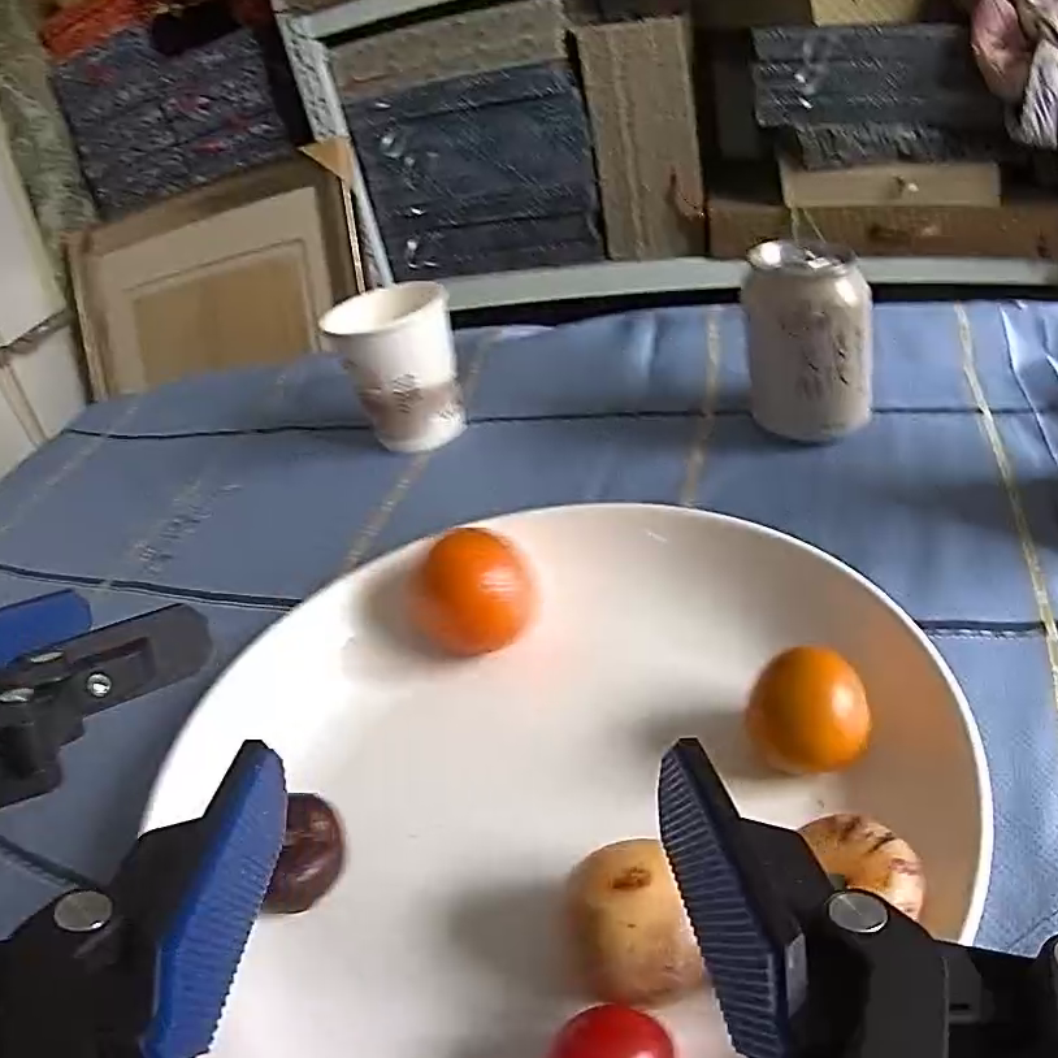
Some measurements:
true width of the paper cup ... 6.0 centimetres
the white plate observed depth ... 19.6 centimetres
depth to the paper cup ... 42.2 centimetres
